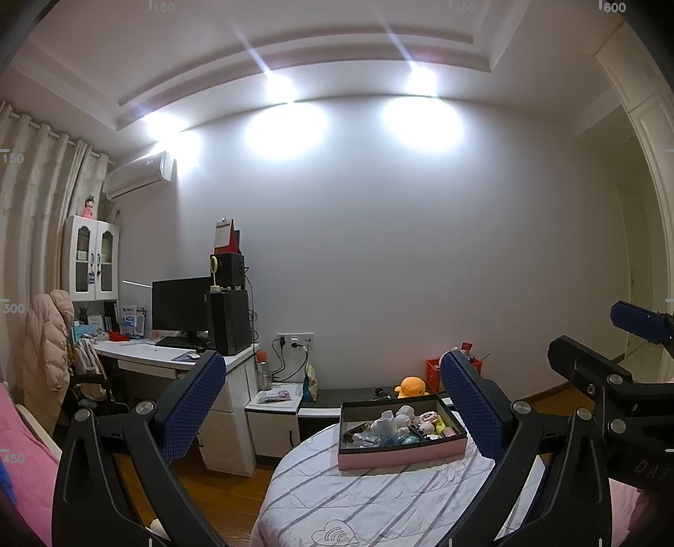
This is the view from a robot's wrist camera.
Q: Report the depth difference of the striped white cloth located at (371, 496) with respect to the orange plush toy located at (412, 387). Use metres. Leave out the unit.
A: -0.96
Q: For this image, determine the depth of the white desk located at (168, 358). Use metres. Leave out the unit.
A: 1.21
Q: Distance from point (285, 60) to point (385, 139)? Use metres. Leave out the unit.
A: 0.93
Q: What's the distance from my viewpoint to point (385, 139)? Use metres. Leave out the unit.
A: 1.67
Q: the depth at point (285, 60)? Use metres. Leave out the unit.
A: 1.28
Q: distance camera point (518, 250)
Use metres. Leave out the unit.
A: 1.56
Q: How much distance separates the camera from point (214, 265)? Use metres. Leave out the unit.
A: 1.39
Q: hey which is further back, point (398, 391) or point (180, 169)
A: point (180, 169)
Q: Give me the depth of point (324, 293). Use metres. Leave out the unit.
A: 1.65
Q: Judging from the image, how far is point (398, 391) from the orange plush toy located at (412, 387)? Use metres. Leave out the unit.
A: 0.12
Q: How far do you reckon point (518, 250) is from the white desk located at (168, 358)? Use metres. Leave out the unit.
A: 2.45
